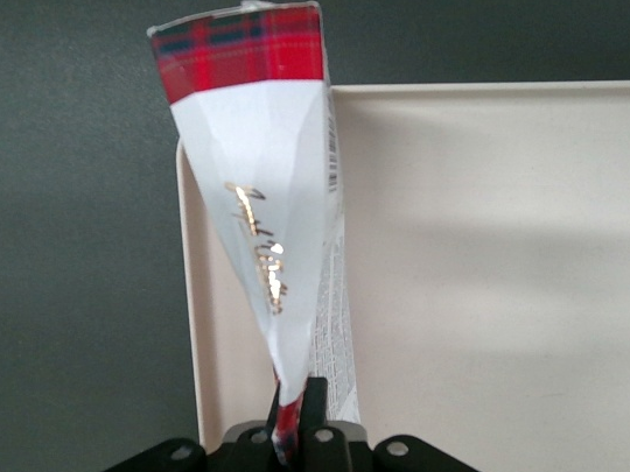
How far from the camera would you say the spot at pixel x=257, y=437 is (cm)?
Roughly 11.4 centimetres.
How far does the camera sit from the spot at pixel x=74, y=56 (cm)?
Roughly 22.9 centimetres.
Between the spot at pixel x=198, y=78 and the spot at pixel x=321, y=423, what's the distance (cm)?
Roughly 10.1 centimetres.
I'm wondering how far the spot at pixel x=169, y=212 is from the spot at pixel x=442, y=241. Use cm.
Roughly 14.2 centimetres.
quick check: the spot at pixel x=169, y=212 or the spot at pixel x=198, y=78 closer to cam?
The spot at pixel x=198, y=78.
Need depth of the spot at pixel x=20, y=274 from the camera. Use cm.
Roughly 24.5 centimetres.
